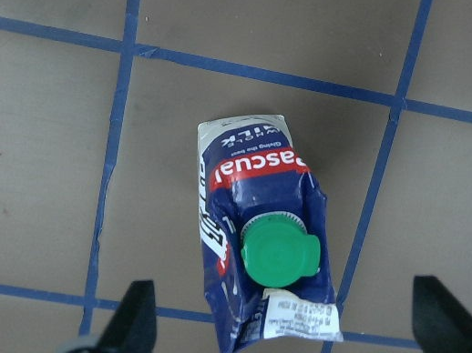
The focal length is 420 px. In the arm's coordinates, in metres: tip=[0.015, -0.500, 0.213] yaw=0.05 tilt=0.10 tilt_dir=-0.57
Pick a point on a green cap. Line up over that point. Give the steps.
Green cap: at (281, 255)
Where the gripper would land: (271, 253)
Error right in the image ≈ 0.004 m
Error up in the image ≈ -0.001 m
Image right, in the arm's axes = (cos(yaw), sin(yaw)) = (cos(0.05), sin(0.05)) = (0.999, 0.050)
Image up, in the arm's axes = (-sin(yaw), cos(yaw)) = (-0.050, 0.999)
Move = error right * image right + error up * image up = 0.004 * (0.999, 0.050) + (-0.001) * (-0.050, 0.999) = (0.004, -0.001) m
New position = tip + move = (0.015, -0.500) + (0.004, -0.001) = (0.019, -0.501) m
Distance to move = sqrt(0.004^2 + (-0.001)^2) = 0.004 m
Lined up already (within 0.02 m)? 0.004 < 0.02, so yes
